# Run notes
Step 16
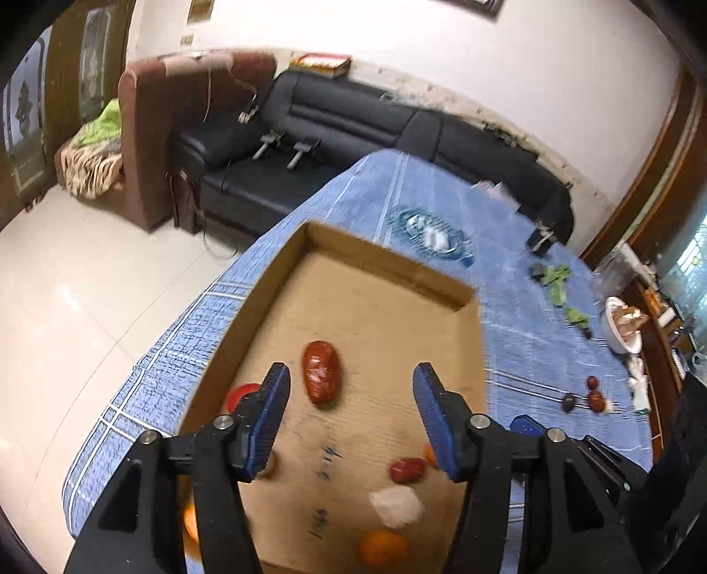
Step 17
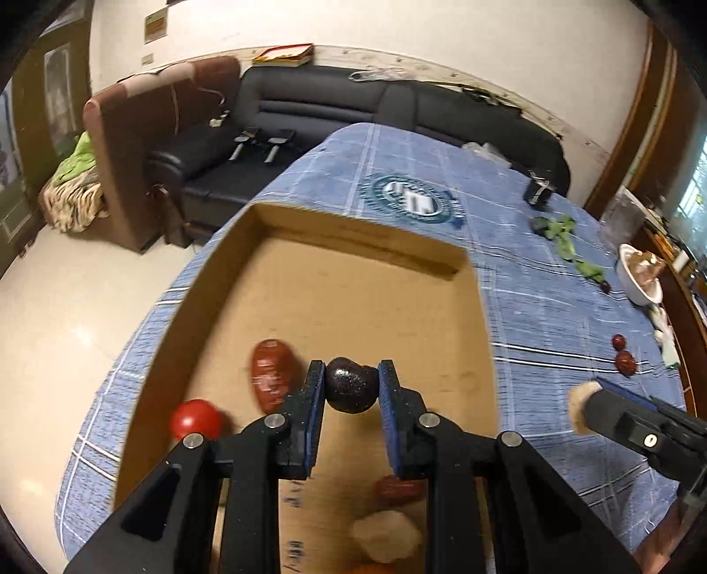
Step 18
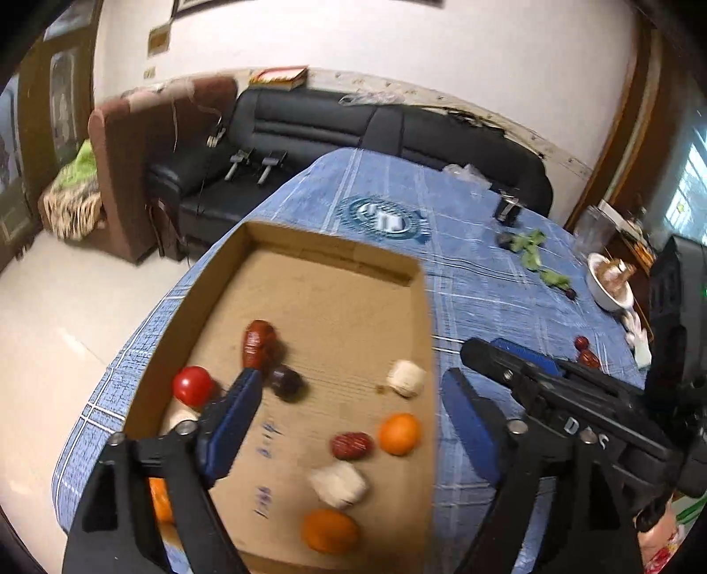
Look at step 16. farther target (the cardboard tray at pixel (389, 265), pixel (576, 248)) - pixel (576, 248)
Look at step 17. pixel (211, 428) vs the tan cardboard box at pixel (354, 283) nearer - pixel (211, 428)
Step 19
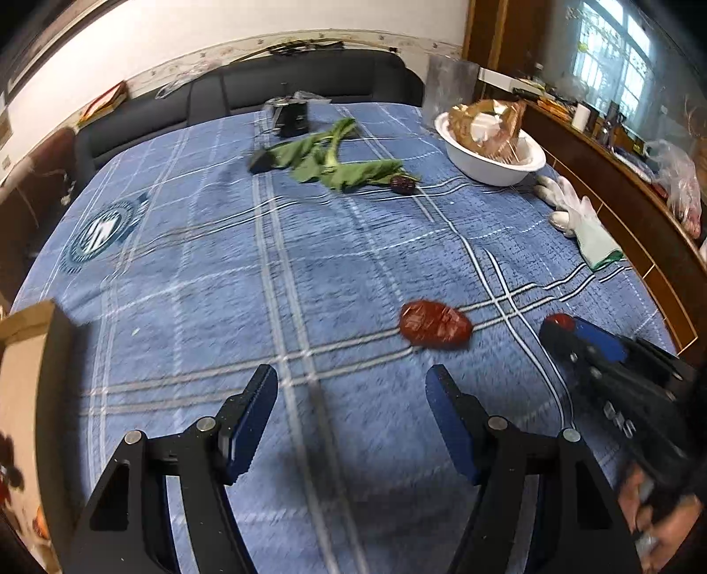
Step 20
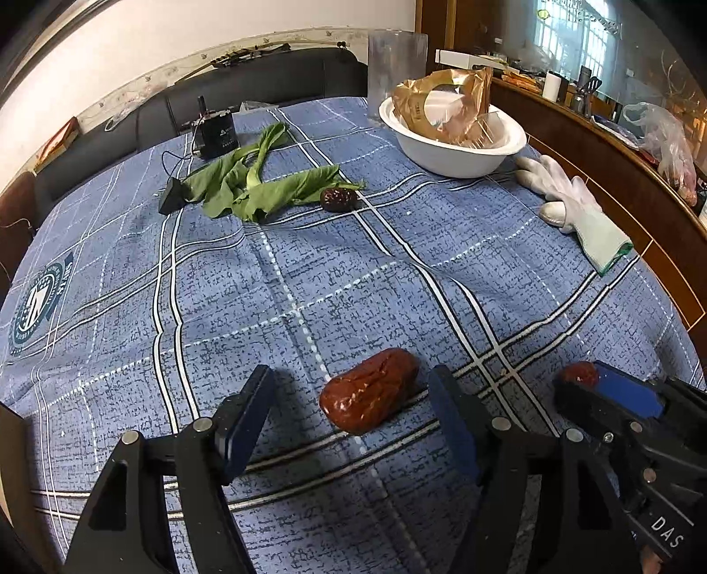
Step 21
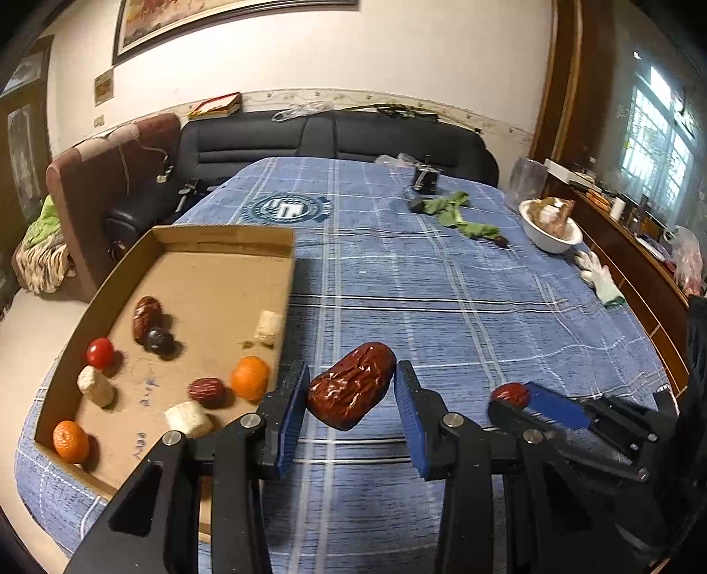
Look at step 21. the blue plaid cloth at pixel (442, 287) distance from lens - 0.313 meters
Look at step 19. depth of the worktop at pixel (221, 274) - 0.185 meters
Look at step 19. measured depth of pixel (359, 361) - 0.153 meters
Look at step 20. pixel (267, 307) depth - 0.141 meters
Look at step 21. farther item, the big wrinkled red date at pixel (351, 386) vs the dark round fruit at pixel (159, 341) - the dark round fruit
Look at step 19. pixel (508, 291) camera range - 0.183 meters
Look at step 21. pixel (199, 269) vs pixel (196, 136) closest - pixel (199, 269)
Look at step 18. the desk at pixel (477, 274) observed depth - 0.363 meters
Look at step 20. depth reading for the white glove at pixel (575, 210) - 0.171 meters
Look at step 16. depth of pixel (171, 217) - 1.272 meters
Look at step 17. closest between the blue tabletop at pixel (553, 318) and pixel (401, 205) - the blue tabletop at pixel (553, 318)
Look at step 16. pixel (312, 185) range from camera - 1.059 meters
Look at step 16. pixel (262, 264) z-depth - 0.267 meters
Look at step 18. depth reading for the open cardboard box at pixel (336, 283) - 0.286 meters
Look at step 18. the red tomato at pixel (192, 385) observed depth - 0.159 meters
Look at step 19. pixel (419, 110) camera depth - 0.435 meters
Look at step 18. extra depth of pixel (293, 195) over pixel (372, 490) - 0.247 meters
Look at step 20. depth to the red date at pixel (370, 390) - 0.101 meters
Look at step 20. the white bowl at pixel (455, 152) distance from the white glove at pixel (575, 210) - 0.121 meters
